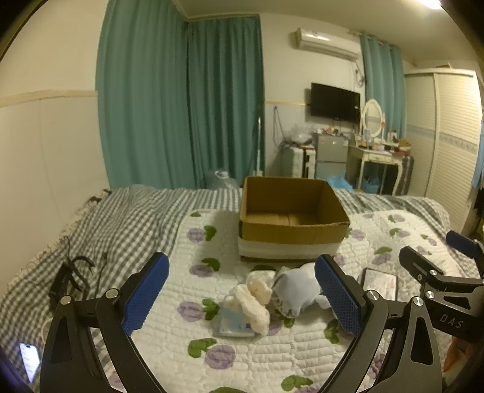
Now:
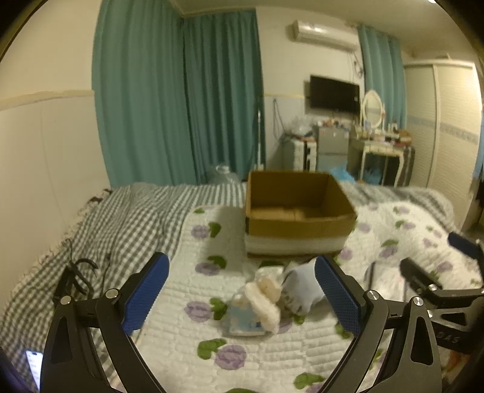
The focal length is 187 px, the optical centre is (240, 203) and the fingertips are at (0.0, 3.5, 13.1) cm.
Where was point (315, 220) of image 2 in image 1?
[308, 226]
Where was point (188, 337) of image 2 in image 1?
[179, 336]
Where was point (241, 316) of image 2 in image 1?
[232, 317]
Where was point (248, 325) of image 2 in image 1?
[238, 326]
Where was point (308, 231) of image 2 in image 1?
[301, 237]
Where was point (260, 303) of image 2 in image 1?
[250, 305]
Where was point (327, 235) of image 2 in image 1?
[320, 241]
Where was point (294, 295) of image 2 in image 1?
[284, 299]
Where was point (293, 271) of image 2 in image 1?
[284, 275]
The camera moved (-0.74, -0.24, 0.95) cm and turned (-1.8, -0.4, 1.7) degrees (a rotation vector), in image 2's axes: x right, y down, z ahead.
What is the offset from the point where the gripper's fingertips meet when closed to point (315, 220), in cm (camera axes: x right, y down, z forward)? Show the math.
Same point in image 1: (308, 226)
Lens distortion: small
With the camera's turn undone = (308, 226) rotated by (1.8, 0.4, -1.7) degrees = (310, 218)
Shift in x = 310 − 315 = -5 px, too small to triangulate
Depth by eye ≈ 30.2 cm
Right of the camera ≈ 12.8 cm
Down from the camera ≈ 3.0 cm
Offset = (right, down, depth) − fingertips = (12.8, 3.0, 30.2) − (0.0, 3.5, 13.1) = (12.8, -0.5, 17.1) cm
Between the fingers? no
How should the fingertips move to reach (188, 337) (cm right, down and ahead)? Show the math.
Same point in image 1: (179, 336)
Lens distortion: too large to triangulate
Depth by eye ≈ 22.0 cm
Right of the camera ≈ -7.9 cm
Down from the camera ≈ 20.1 cm
Offset = (right, down, depth) − fingertips = (-7.9, 20.1, 22.0) − (0.0, 3.5, 13.1) = (-7.9, 16.6, 8.9) cm
Between the fingers? no
